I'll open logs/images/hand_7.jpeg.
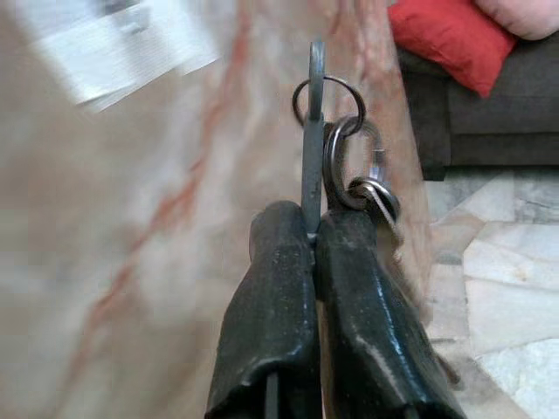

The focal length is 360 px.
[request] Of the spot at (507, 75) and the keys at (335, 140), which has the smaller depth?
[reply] Pretty sure it's the keys at (335, 140).
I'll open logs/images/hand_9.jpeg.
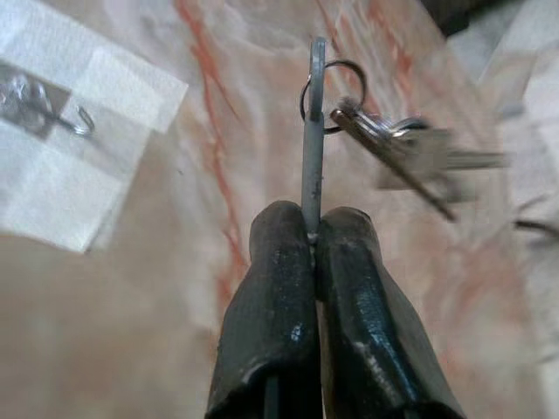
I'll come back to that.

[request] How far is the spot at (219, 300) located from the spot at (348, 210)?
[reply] About 4.0 in, straight-line.
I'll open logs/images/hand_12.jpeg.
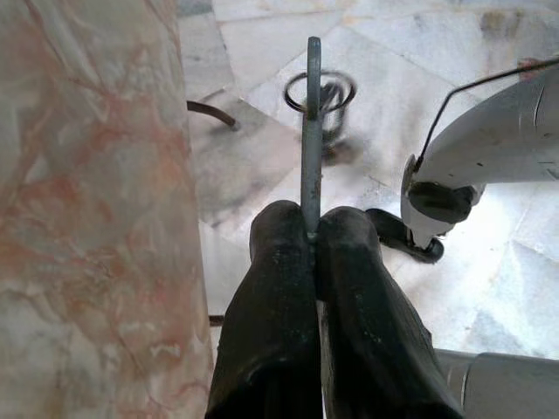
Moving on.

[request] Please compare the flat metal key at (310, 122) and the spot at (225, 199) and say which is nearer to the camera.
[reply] The flat metal key at (310, 122) is the nearer one.
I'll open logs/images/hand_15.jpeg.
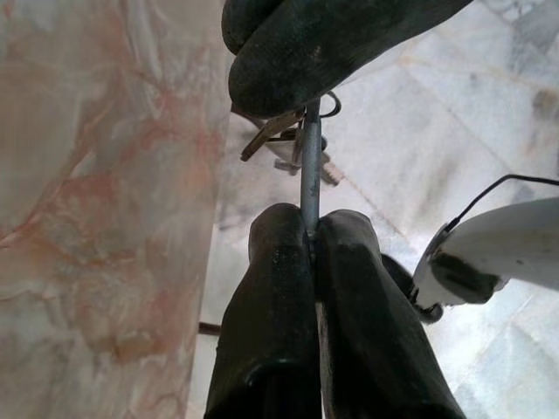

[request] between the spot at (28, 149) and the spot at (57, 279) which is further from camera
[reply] The spot at (57, 279), it's more distant.
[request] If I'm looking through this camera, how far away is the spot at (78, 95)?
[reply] 9.5 in.
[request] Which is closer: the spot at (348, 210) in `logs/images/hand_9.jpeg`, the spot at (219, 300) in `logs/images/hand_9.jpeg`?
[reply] the spot at (348, 210) in `logs/images/hand_9.jpeg`
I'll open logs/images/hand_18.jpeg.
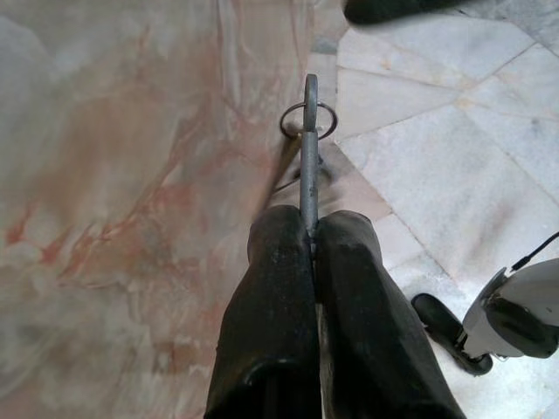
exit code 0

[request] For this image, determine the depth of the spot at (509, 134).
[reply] The depth is 34.3 in.
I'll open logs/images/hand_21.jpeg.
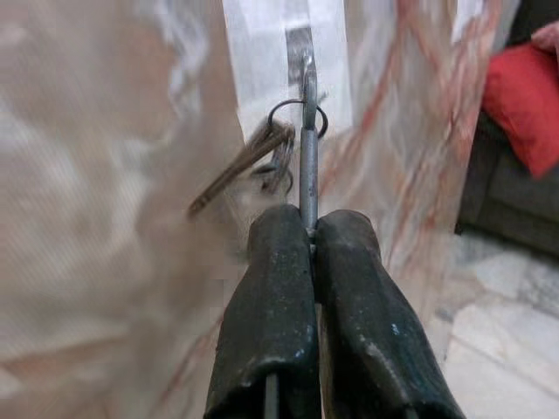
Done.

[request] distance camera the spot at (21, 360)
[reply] Roughly 4.4 in.
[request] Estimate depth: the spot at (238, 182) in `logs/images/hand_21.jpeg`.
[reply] Estimated at 6.5 in.
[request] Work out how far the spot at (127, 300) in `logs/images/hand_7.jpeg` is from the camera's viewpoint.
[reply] Approximately 6.6 in.
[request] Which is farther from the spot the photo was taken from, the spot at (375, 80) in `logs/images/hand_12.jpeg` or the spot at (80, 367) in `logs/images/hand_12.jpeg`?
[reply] The spot at (375, 80) in `logs/images/hand_12.jpeg` is the more distant one.
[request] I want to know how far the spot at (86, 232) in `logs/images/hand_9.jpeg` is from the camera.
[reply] About 5.4 in from the camera.
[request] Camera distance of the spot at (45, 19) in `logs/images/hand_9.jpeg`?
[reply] The spot at (45, 19) in `logs/images/hand_9.jpeg` sits about 5.7 in away.
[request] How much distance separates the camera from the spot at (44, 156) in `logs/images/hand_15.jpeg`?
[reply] It's 8.5 in away.
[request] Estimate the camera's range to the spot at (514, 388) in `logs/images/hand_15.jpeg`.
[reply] Roughly 29.1 in.
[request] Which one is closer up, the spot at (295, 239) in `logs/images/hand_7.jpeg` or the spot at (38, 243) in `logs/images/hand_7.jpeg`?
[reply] The spot at (295, 239) in `logs/images/hand_7.jpeg` is closest.
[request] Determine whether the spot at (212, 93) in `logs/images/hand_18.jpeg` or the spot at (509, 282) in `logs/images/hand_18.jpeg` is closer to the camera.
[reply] The closer one is the spot at (212, 93) in `logs/images/hand_18.jpeg`.
